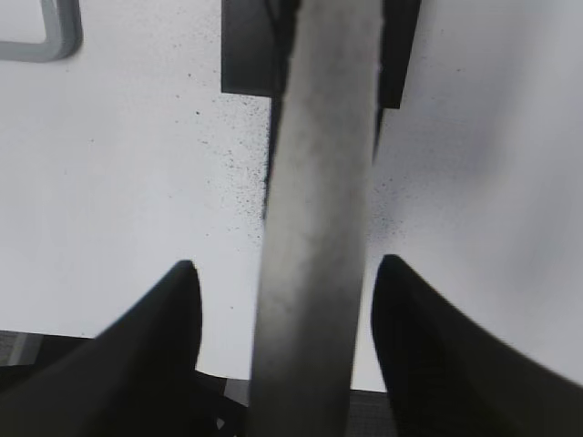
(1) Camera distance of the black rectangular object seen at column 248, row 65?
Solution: 19.0 cm
